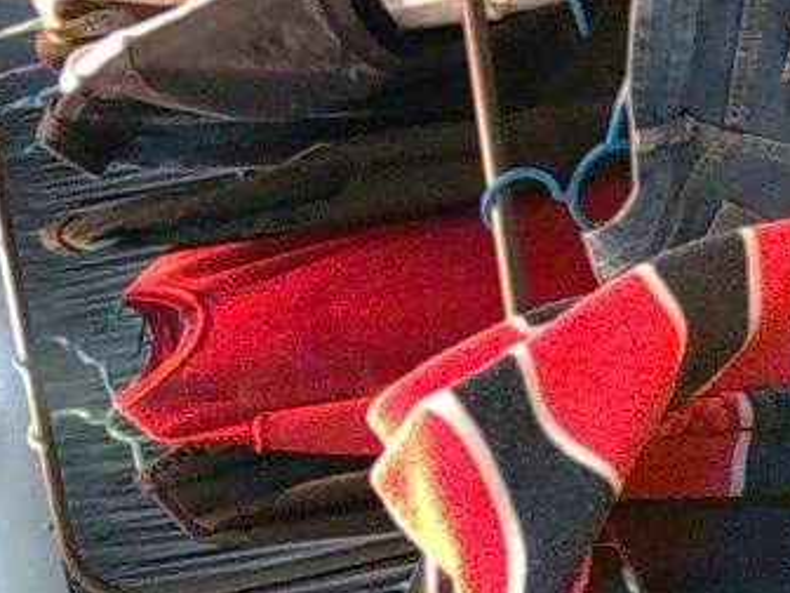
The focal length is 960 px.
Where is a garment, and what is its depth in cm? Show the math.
Pixel: (278, 335)
Endpoints: (293, 238), (324, 453)
Apparent size = sqrt((324 - 293)^2 + (453 - 238)^2) = 217 px
Real size ≈ 18.6 cm
Depth = focal length * real size / apparent size = 960 * 18.6 / 217 = 82.3 cm
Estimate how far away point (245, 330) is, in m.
0.81
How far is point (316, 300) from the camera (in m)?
0.81
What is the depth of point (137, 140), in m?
0.80
